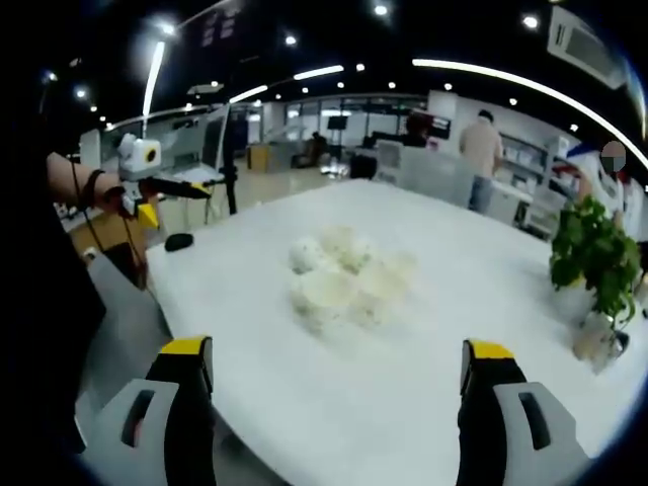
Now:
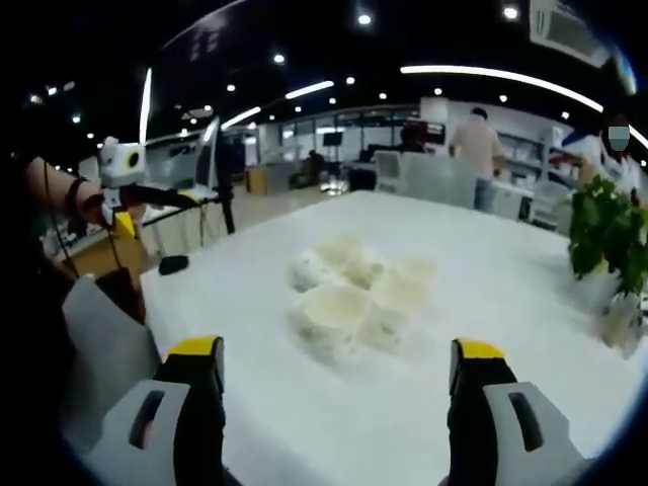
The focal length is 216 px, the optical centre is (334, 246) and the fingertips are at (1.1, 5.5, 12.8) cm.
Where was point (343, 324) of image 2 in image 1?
[333, 304]
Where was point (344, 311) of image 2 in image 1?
[335, 294]
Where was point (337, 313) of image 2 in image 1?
[329, 295]
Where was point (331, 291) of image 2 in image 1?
[325, 275]
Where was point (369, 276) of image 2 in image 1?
[358, 265]
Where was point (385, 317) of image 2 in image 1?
[369, 302]
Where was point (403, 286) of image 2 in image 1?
[388, 275]
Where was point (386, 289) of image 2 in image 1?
[372, 277]
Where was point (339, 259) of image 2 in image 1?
[335, 247]
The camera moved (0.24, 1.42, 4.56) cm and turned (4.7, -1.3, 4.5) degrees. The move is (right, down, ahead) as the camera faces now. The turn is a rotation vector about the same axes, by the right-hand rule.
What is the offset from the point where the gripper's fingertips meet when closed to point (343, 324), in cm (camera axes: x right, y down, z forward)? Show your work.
Match in image 1: (333, 304)
Lens distortion: small
With the camera's turn undone = (333, 304) rotated by (-4.7, 1.3, -4.5) degrees = (343, 323)
Parallax in y = 323 − 324 = -1 px, too small to triangulate
Estimated depth ≈ 21.4 cm
Right of the camera ≈ 1.0 cm
Down from the camera ≈ 8.1 cm
From the fingertips = (right, down, depth) − fingertips = (1.0, 8.1, 21.4) − (1.1, 5.5, 12.8) = (-0.1, 2.6, 8.6) cm
Between the fingers? no
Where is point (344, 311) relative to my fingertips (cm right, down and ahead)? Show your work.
Match in image 1: (335, 294)
Lens distortion: small
With the camera's turn undone = (335, 294) rotated by (-4.7, 1.3, -4.5) degrees = (345, 313)
Parallax in y = 313 − 311 = 2 px, too small to triangulate
Estimated depth ≈ 22.8 cm
Right of the camera ≈ 1.1 cm
Down from the camera ≈ 7.1 cm
From the fingertips = (right, down, depth) − fingertips = (1.1, 7.1, 22.8) − (1.1, 5.5, 12.8) = (0.0, 1.6, 10.0) cm
Between the fingers? no
